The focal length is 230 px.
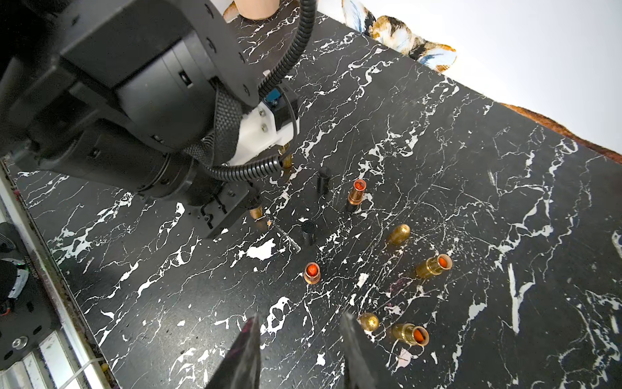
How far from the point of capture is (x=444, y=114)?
0.432 meters

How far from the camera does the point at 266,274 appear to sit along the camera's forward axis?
30.9 centimetres

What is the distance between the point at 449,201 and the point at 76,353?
538 mm

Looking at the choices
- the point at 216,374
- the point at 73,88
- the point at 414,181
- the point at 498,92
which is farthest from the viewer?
the point at 498,92

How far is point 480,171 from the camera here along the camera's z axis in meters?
0.380

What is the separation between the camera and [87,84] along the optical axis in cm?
9.0

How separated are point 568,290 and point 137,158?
484 millimetres

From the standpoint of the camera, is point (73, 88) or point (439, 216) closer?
point (73, 88)

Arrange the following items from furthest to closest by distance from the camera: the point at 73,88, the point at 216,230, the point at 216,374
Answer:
the point at 216,230
the point at 73,88
the point at 216,374

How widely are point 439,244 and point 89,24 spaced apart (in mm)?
383

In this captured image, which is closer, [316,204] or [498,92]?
[316,204]

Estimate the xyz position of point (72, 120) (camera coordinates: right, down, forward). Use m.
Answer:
(-0.109, -0.032, 0.100)

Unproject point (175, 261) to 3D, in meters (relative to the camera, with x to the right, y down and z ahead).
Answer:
(-0.193, 0.089, 0.315)

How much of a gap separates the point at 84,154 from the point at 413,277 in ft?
1.127

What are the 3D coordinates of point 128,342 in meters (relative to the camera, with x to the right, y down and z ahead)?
(-0.227, 0.172, 0.272)

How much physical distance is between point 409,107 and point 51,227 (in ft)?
2.067

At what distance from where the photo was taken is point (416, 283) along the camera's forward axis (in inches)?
12.06

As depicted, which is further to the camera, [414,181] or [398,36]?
[398,36]

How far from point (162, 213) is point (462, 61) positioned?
61.2 centimetres

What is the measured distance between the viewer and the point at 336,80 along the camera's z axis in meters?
0.472

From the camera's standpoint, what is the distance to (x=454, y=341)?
27.9 centimetres

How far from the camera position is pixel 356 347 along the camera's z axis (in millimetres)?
78

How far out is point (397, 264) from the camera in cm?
31.7
